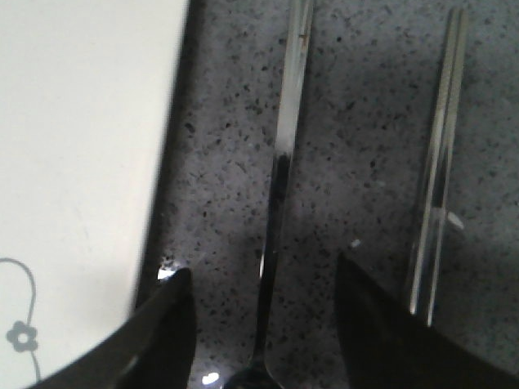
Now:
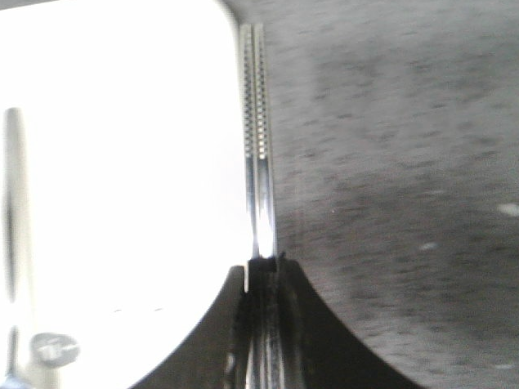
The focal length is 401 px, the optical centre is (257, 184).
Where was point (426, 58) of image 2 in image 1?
[409, 27]
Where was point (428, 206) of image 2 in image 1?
[372, 197]
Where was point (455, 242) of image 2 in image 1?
[391, 243]
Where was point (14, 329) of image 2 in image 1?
out of view
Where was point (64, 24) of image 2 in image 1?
out of view
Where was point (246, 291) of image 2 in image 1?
on the gripper
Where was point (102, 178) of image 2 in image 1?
out of view
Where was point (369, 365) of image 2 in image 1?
on the gripper
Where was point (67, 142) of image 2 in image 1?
out of view
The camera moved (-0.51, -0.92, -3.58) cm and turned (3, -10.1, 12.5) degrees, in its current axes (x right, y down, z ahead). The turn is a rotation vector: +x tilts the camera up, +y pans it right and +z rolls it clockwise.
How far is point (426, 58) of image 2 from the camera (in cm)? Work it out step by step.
Same point in image 1: (409, 27)
Lens distortion: small
With the camera's turn undone = (409, 27) rotated by (-3, 10.1, -12.5) degrees = (452, 1)
Parallax in y = 1 - 58 = -57 px
Pixels from centre = 1 - 184 = -183 px
Depth = (focal length · move down - pixels from centre · move ahead) / parallax = (401 · (-0.92) - (-183) · (-3.58)) / (-57) = (-368.92 - 655.14) / (-57) = -1024.06 / (-57) = 18.0 cm
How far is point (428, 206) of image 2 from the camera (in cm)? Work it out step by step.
Same point in image 1: (372, 197)
Lens distortion: small
With the camera's turn undone = (372, 197) rotated by (-3, 10.1, -12.5) degrees = (456, 184)
Parallax in x = 456 - 428 = 28 px
Pixels from centre = 456 - 257 = 199 px
Depth = (focal length · move right - pixels from centre · move ahead) / parallax = (401 · (-0.51) - 199 · (-3.58)) / 28 = (-204.51 - (-712.42)) / 28 = 507.91 / 28 = 18.1 cm
